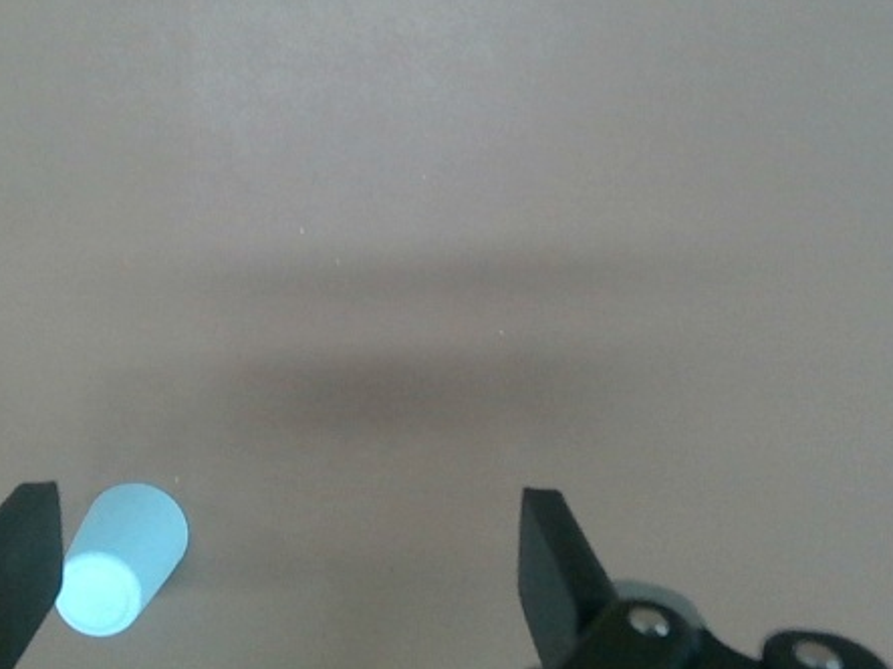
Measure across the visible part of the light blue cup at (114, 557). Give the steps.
True span ≈ 6.5 cm
Endpoints: (75, 535), (160, 584)
Span in the image = √((160 - 75)² + (584 - 535)²) = 98 px
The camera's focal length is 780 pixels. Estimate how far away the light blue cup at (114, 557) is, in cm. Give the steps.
Distance from the camera = focal length × true span / span in the image = 780 × 6.5 / 98 = 51.7 cm
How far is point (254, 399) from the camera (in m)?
0.552
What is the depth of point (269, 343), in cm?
54.7
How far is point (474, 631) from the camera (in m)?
0.566
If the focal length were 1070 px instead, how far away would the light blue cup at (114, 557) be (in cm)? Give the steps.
Distance from the camera = focal length × true span / span in the image = 1070 × 6.5 / 98 = 71.0 cm
